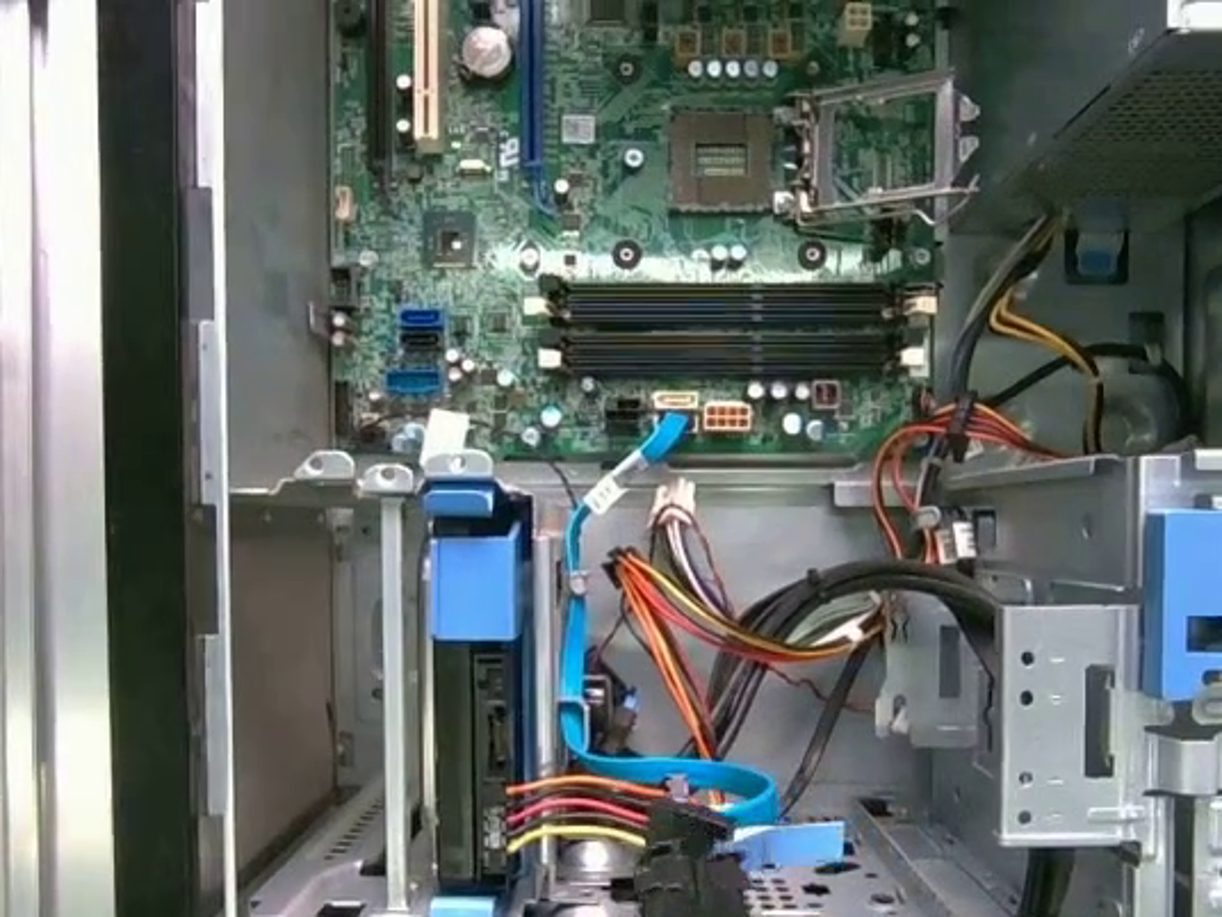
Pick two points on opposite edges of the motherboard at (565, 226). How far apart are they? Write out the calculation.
Physical size ~ 24.6 cm
Edge pixels: (333, 226), (933, 226)
Apparent size = 933 - 333 = 600 px
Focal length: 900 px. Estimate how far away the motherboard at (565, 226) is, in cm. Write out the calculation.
Depth = focal length * physical size / apparent size = 900 * 24.6 / 600 = 36.9 cm
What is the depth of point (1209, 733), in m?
0.224
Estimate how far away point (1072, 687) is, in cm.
22.7
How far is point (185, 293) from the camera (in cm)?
21.8
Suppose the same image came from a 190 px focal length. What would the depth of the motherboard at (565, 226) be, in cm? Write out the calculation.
Depth = focal length * physical size / apparent size = 190 * 24.6 / 600 = 7.8 cm
